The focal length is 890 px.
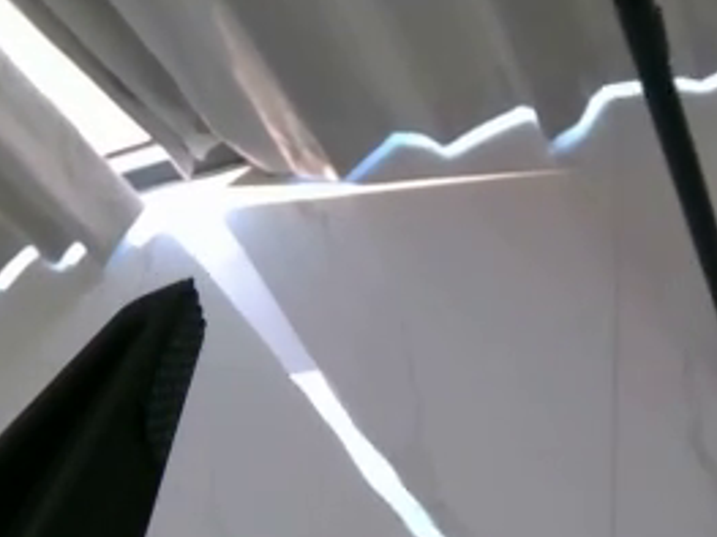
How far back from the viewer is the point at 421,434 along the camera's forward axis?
3.722ft

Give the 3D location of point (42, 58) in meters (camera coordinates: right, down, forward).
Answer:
(-0.535, -0.357, 1.625)

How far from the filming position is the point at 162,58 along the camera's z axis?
5.079 ft

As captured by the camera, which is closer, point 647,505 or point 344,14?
point 647,505

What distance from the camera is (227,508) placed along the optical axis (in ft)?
3.947

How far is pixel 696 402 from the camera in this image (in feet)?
3.185

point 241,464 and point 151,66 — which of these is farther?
point 151,66

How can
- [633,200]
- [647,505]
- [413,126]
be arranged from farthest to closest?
[413,126] → [633,200] → [647,505]

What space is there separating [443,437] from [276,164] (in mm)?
713

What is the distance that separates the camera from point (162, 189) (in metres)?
1.833

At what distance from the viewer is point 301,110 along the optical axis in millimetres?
1511

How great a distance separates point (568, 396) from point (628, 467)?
133 mm

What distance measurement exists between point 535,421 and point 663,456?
0.171 metres

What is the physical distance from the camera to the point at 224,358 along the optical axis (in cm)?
142.4

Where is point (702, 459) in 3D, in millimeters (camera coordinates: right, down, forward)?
(376, 209, 920)

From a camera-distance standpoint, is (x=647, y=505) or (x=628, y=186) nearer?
(x=647, y=505)

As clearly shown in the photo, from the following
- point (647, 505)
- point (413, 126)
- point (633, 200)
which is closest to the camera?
point (647, 505)

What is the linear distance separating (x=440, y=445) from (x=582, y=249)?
345 millimetres

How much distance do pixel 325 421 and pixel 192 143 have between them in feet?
2.326

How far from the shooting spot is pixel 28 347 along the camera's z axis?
5.624ft

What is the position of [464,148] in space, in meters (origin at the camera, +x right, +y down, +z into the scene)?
(0.182, -0.197, 1.483)

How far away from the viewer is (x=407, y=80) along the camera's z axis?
4.774ft

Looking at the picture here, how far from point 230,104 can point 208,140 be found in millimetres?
149
